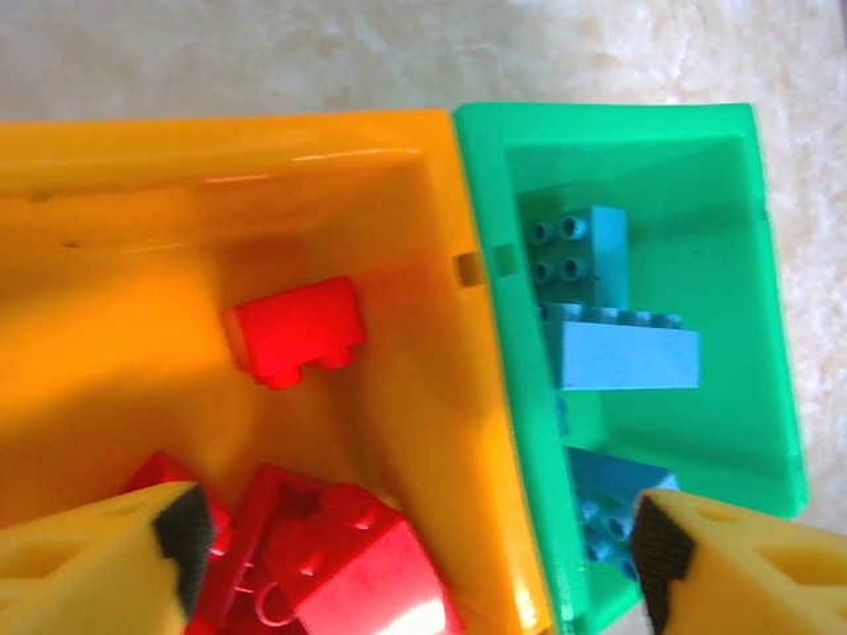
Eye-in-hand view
Input: To centre the orange bin at (133, 199) in the photo, should the camera be panned right or left?
Output: Left
Input: If this photo were printed and then turned round through a full circle, which side would the orange bin at (133, 199) be on, left or right?
Output: Left
